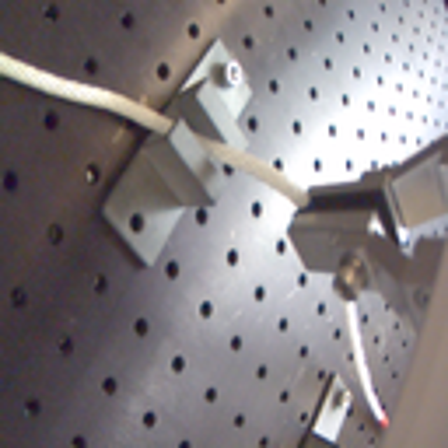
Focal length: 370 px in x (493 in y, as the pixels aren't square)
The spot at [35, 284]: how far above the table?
0.0 centimeters
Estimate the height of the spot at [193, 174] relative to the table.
2.8 centimeters
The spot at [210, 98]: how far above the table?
2.8 centimeters
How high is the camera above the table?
14.9 centimeters
